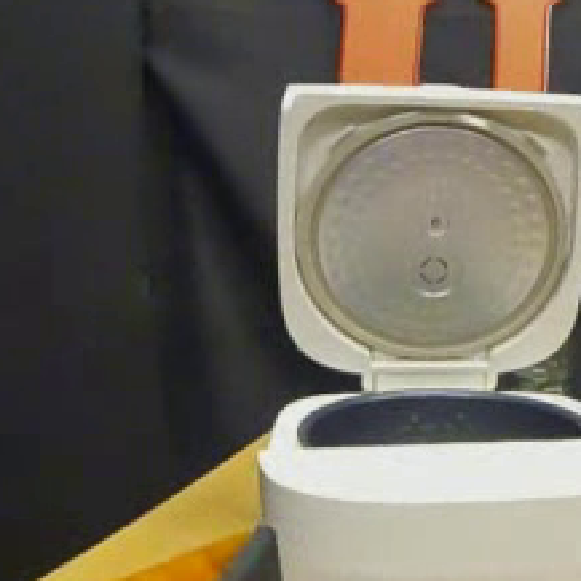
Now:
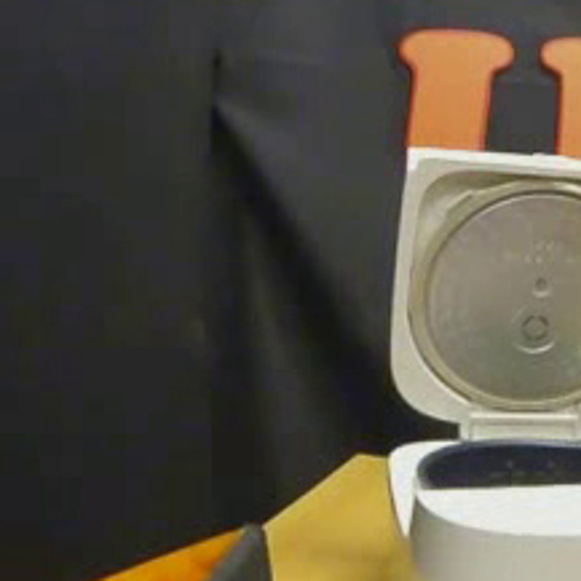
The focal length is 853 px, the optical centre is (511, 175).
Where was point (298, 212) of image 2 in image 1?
[232, 161]
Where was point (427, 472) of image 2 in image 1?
[310, 429]
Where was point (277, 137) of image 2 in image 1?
[208, 85]
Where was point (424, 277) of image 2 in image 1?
[310, 219]
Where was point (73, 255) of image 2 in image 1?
[6, 220]
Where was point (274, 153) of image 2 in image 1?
[206, 102]
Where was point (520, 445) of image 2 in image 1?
[422, 397]
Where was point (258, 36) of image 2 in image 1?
out of view
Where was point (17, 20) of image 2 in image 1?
out of view
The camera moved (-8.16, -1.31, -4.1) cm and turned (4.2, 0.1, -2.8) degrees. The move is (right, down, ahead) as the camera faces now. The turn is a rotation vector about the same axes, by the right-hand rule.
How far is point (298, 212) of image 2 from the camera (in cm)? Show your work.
In image 1: (232, 161)
Lens distortion: too large to triangulate
Estimated depth ≈ 113.3 cm
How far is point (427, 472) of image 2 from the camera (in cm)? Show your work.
In image 1: (310, 429)
Lens distortion: too large to triangulate
Estimated depth ≈ 55.2 cm
